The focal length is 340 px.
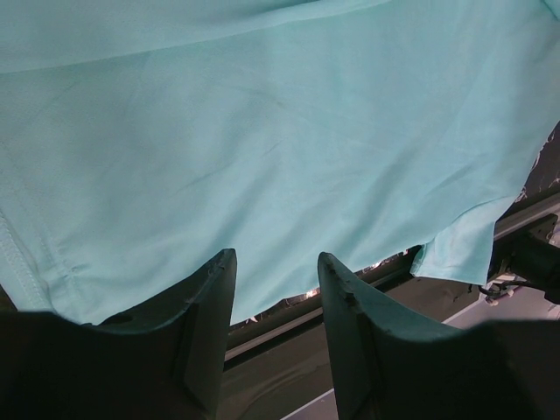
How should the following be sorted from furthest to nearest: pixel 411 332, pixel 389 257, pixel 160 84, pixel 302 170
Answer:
pixel 389 257 > pixel 302 170 > pixel 160 84 > pixel 411 332

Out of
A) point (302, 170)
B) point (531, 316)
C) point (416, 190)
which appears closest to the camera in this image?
point (302, 170)

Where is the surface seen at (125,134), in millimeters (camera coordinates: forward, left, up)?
(202, 93, 47)

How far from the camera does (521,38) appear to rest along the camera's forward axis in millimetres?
339

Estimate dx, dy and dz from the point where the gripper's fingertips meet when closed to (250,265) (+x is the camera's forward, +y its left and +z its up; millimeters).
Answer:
(139, 24, -25)

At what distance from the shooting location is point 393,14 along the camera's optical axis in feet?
0.846

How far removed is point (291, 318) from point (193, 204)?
17.0cm

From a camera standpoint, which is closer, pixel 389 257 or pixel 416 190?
pixel 416 190

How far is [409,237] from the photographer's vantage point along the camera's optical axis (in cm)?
36.5

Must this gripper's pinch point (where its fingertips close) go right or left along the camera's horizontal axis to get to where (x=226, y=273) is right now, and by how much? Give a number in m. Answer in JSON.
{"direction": "left", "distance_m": 0.019}

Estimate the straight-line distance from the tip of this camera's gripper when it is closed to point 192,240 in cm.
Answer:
12.1

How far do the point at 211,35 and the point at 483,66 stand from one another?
0.893 feet

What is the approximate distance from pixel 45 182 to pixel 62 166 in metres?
0.013

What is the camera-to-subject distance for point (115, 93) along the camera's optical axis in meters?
0.192

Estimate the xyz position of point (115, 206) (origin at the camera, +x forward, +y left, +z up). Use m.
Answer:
(0.217, 0.106, 0.004)

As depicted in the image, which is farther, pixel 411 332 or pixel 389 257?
pixel 389 257

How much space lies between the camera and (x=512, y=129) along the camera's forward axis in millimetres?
397

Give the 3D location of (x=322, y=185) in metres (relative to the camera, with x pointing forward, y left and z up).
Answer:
(0.291, -0.035, 0.023)

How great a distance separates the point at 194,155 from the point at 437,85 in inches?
8.97

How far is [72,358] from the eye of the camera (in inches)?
1.66

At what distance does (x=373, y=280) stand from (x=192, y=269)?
217 millimetres

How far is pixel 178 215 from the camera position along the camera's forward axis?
0.239 metres

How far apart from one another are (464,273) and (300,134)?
342 mm

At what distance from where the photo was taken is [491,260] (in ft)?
1.602

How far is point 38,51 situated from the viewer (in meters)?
0.168

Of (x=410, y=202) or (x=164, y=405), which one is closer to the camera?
(x=164, y=405)

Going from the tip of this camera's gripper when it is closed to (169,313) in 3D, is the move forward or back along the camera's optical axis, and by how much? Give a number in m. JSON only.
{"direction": "back", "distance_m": 0.072}
